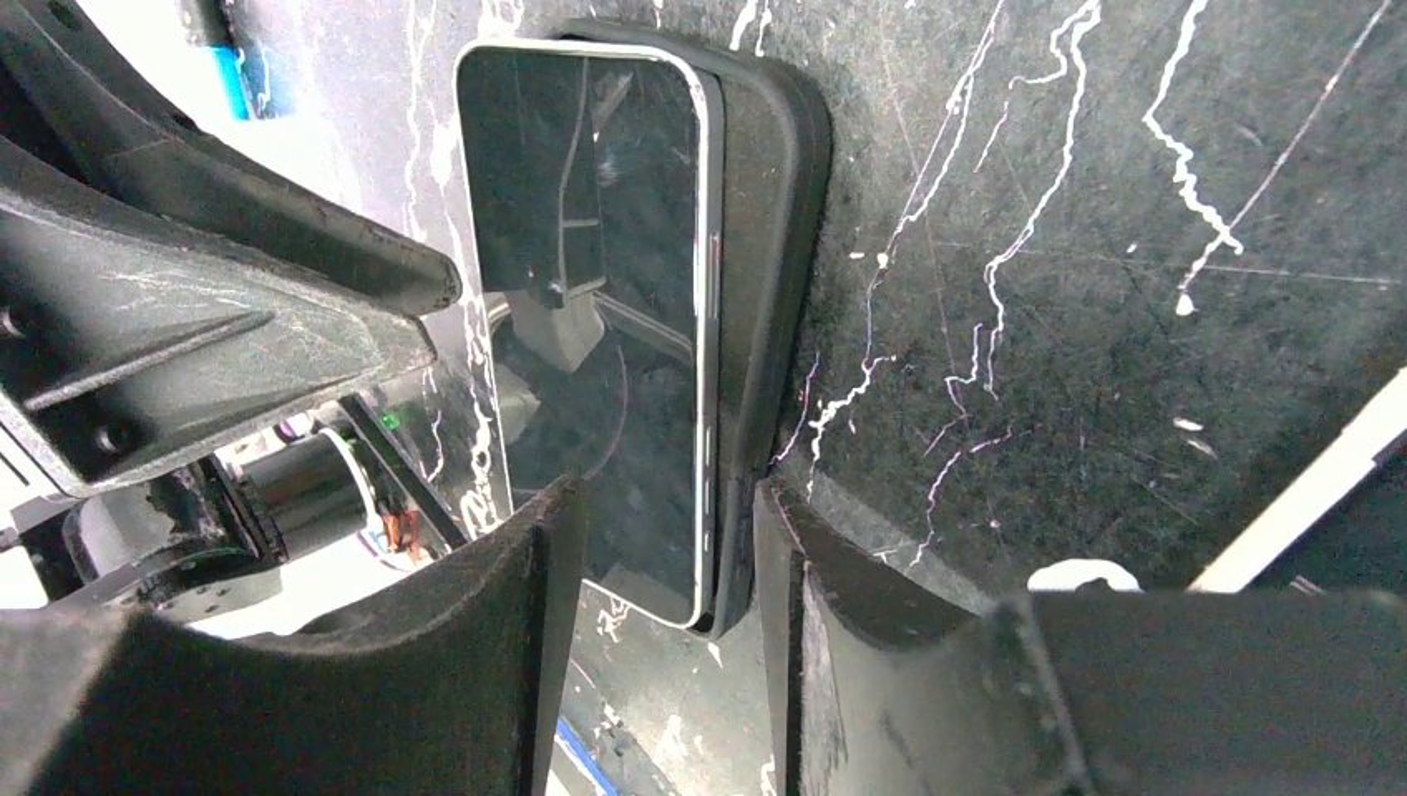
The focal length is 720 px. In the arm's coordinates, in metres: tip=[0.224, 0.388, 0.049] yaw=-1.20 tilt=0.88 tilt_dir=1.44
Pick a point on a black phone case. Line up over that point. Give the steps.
Black phone case: pixel (774, 106)
Going straight down, the gripper lands at: (740, 451)
Gap right in the picture ≈ 0.006 m
Gap up in the picture ≈ 0.073 m
Picture right, in the arm's axes = (cos(yaw), sin(yaw)) = (cos(-1.20), sin(-1.20)) = (0.362, -0.932)
Picture up, in the arm's axes = (-sin(yaw), cos(yaw)) = (0.932, 0.362)
Move = gap right * picture right + gap up * picture up = 0.006 * (0.362, -0.932) + 0.073 * (0.932, 0.362) = (0.070, 0.021) m
Target = tip + move = (0.224, 0.388) + (0.070, 0.021) = (0.294, 0.409) m
Length of the move = sqrt(0.070^2 + 0.021^2) = 0.073 m
Lined up already (within 0.02 m)? 0.073 >= 0.02, so no
